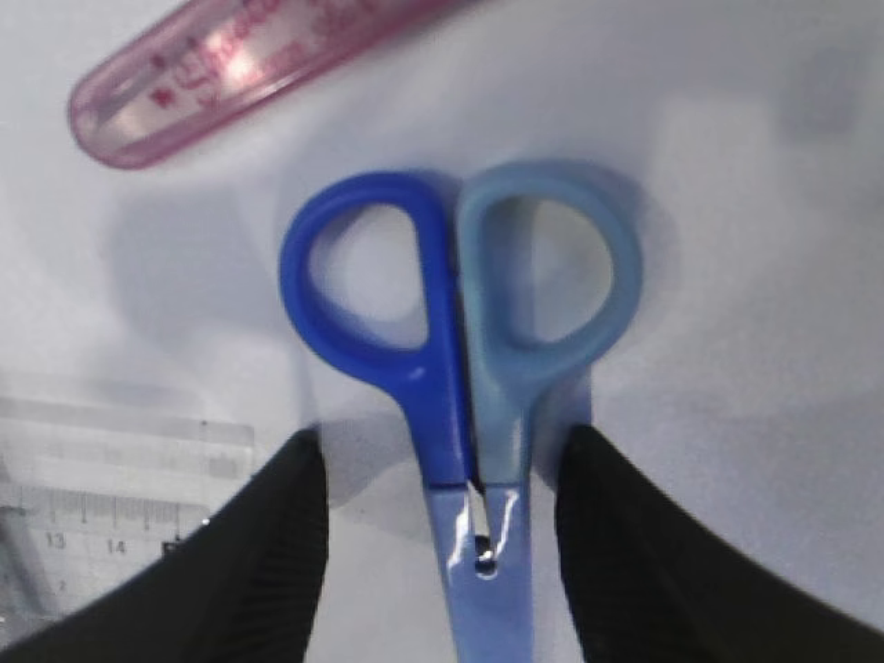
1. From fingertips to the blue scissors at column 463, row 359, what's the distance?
0.021 metres
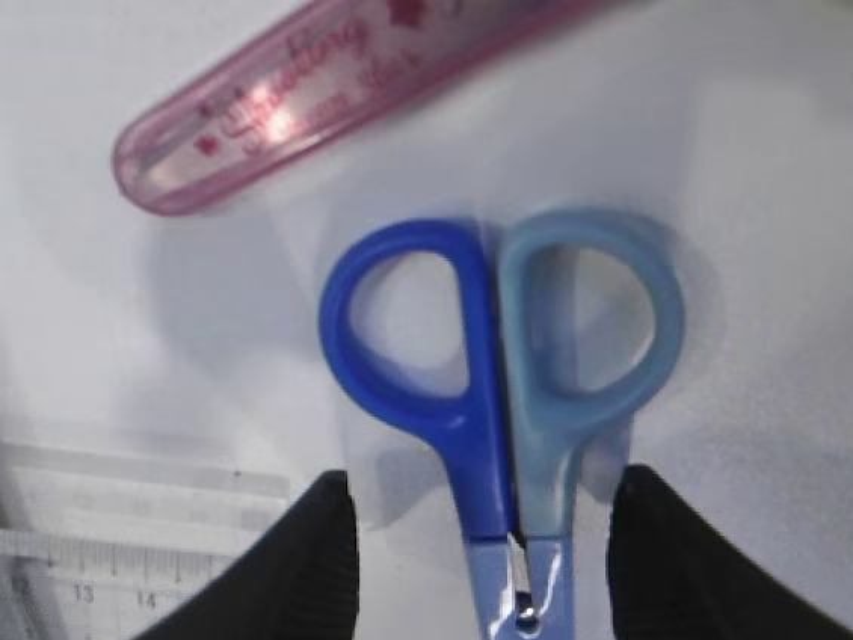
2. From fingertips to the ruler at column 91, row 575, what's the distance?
0.063 metres
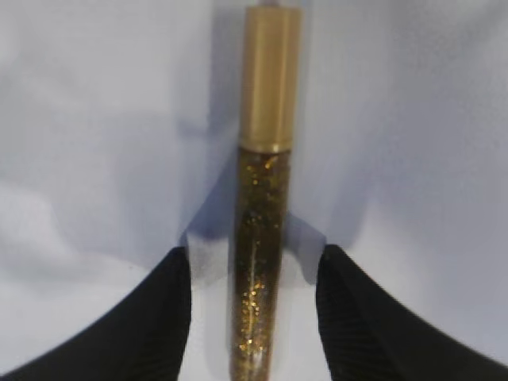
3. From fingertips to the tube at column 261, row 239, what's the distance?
0.017 metres
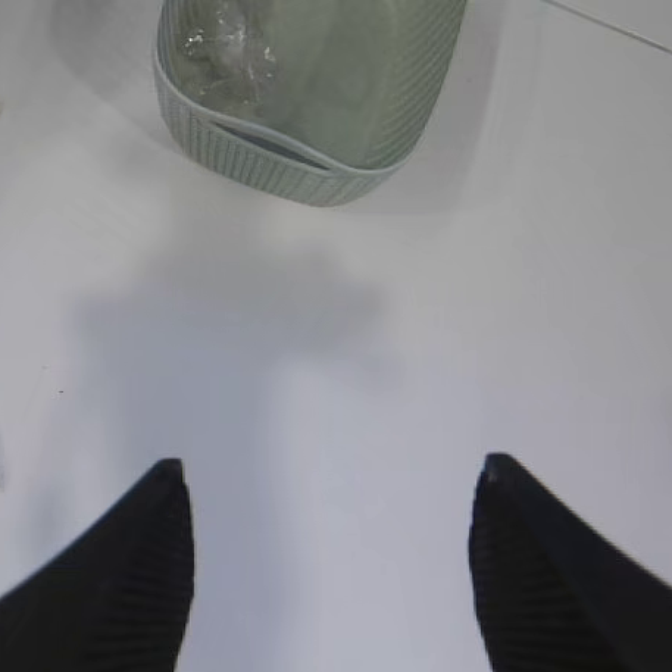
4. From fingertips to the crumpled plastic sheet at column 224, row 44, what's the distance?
0.365 metres
